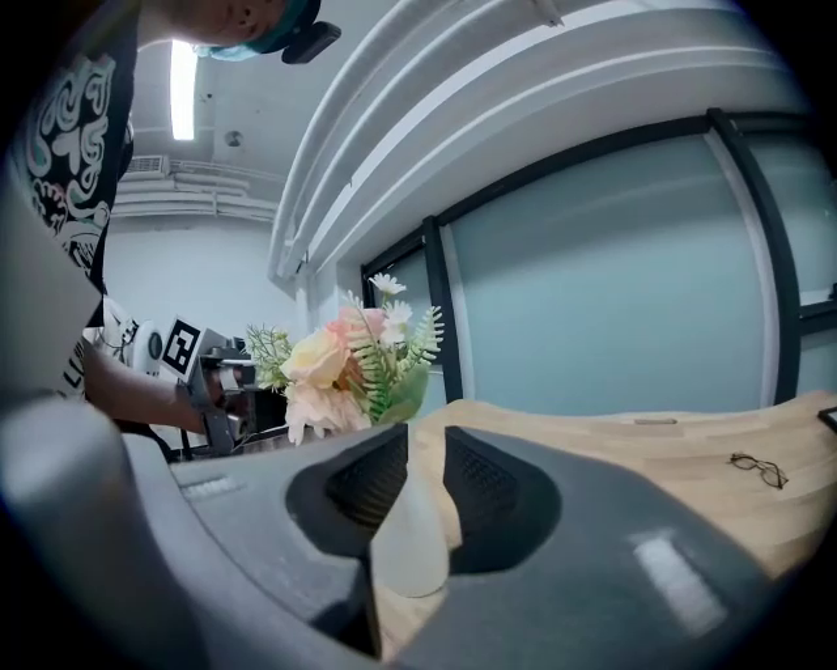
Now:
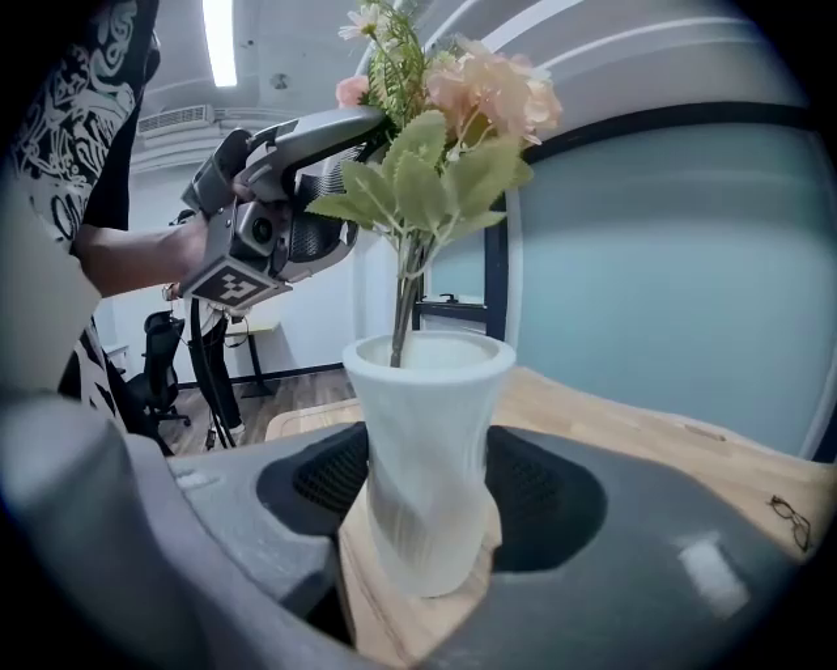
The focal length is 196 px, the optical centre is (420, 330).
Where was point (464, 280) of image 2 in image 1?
[417, 327]
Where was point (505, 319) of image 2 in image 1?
[459, 359]
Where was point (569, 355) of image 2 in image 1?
[522, 381]
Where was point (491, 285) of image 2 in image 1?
[440, 330]
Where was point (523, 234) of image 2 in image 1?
[463, 280]
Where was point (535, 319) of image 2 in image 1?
[486, 355]
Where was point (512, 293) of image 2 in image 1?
[461, 334]
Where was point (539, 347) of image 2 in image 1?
[494, 379]
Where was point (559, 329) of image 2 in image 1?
[508, 359]
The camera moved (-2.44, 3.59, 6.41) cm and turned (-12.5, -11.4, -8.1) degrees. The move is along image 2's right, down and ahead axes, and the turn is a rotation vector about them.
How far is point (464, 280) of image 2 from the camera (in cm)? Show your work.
Same point in image 1: (417, 327)
Lens distortion: small
Without the rotation = (417, 327) rotated by (12.5, 11.4, 8.1) degrees = (461, 285)
Disparity in y = 285 - 280 = 5 px, too small to triangulate
Depth ~ 139.8 cm
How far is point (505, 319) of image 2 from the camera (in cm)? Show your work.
Same point in image 1: (459, 359)
Lens distortion: small
Without the rotation = (459, 359) rotated by (12.5, 11.4, 8.1) degrees = (499, 325)
Disparity in x = 499 - 505 = -6 px, too small to triangulate
Depth ~ 111.2 cm
